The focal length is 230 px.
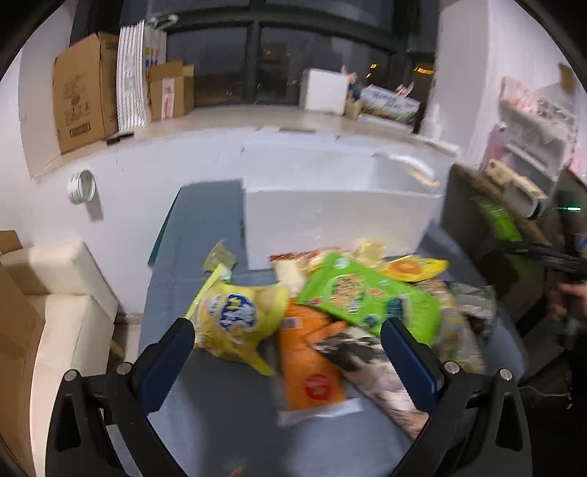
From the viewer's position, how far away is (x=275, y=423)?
161 mm

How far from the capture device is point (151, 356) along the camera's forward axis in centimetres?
6.9

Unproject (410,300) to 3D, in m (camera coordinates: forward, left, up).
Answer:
(0.206, -0.124, -0.048)

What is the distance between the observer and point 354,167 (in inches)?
17.11

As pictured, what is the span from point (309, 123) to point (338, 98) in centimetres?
34.8

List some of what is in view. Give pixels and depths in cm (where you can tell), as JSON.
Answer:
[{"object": "grey table", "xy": [206, 422], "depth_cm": 15.2}, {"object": "white foam box", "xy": [330, 220], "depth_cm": 26.6}, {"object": "black-and-white packet", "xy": [371, 363], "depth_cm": 16.9}, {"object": "orange packet", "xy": [312, 371], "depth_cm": 19.0}, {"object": "cream sofa", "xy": [55, 294]}, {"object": "yellow bag", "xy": [239, 319], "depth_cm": 18.4}]

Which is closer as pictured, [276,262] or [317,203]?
[317,203]

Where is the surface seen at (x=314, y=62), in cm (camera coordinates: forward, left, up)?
(73.4, -11.2, 85.6)

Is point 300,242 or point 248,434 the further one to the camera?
point 300,242

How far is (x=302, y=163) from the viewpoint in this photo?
40.9cm

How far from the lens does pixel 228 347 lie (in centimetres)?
17.3

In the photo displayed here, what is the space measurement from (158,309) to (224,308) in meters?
0.112

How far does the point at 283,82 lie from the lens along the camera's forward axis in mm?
787

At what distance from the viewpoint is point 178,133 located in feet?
1.310

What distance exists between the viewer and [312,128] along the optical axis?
467 mm

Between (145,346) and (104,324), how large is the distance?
2.040ft

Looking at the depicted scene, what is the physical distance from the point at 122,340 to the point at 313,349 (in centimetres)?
93.6

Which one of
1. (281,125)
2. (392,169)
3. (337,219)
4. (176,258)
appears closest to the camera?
(337,219)
